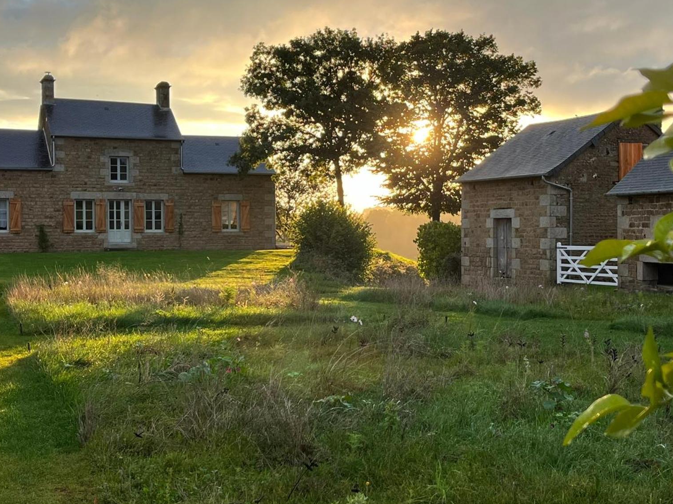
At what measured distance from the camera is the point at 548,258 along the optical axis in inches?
712

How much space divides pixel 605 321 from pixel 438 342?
4056mm

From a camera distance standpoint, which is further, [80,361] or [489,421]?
[80,361]

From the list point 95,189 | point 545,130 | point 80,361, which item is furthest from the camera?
point 95,189

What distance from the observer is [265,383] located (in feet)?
21.2

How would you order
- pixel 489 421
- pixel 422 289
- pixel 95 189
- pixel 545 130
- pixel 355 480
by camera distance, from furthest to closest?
pixel 95 189
pixel 545 130
pixel 422 289
pixel 489 421
pixel 355 480

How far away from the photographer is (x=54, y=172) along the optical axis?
2897 centimetres

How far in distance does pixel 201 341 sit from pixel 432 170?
2536 centimetres

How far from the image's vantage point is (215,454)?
504 cm

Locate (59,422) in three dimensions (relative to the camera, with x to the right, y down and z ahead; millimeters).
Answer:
(-2291, 1413, 6169)

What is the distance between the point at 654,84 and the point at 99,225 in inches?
1204

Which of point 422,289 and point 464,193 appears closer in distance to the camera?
point 422,289

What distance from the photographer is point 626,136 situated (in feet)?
62.8

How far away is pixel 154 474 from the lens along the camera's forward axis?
189 inches

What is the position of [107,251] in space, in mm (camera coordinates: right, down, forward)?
(-8957, -10, 29150)

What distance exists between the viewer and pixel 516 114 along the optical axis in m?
33.9

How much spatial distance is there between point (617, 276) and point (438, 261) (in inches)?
321

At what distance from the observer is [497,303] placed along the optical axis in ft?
42.2

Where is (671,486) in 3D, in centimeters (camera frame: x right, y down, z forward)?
(194, 136, 418)

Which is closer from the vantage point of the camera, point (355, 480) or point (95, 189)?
point (355, 480)

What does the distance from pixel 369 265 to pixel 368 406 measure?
18.8m

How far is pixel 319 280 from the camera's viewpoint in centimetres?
2017

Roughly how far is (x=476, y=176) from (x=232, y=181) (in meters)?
14.5
